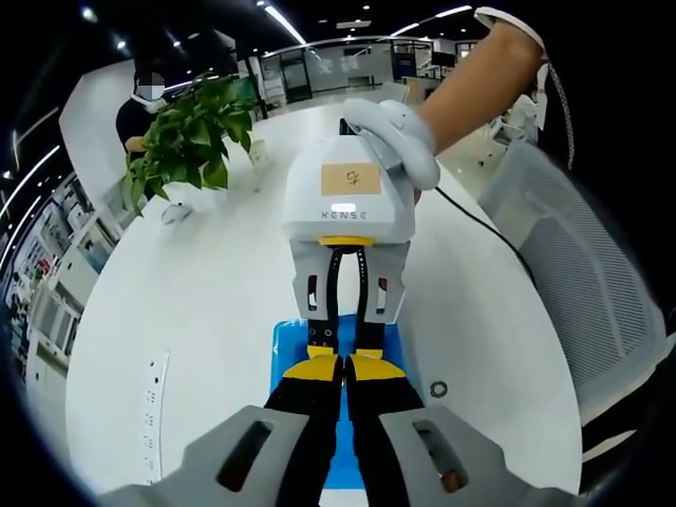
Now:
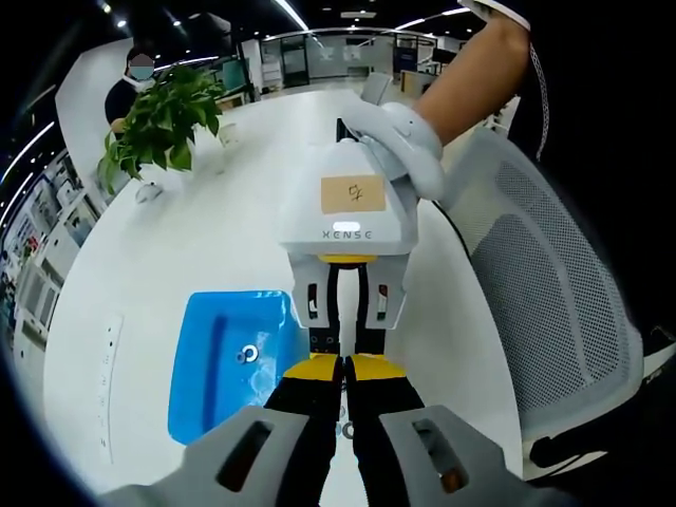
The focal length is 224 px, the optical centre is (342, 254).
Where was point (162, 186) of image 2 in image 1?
[191, 206]
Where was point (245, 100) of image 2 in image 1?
[257, 118]
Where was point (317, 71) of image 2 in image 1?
[318, 84]
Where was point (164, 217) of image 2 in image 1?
[200, 237]
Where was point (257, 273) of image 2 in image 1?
hidden
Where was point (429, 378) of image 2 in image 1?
[505, 368]
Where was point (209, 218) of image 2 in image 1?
[258, 237]
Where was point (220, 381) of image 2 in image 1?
hidden
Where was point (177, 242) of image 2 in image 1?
[225, 264]
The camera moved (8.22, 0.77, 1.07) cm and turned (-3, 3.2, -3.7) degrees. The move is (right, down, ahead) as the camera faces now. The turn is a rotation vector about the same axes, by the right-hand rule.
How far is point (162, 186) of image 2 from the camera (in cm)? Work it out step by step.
Match in image 1: (191, 206)
Lens distortion: too large to triangulate
Depth ≈ 47.4 cm
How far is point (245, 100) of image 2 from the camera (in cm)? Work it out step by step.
Match in image 1: (257, 118)
Lens distortion: too large to triangulate
Depth ≈ 138.5 cm
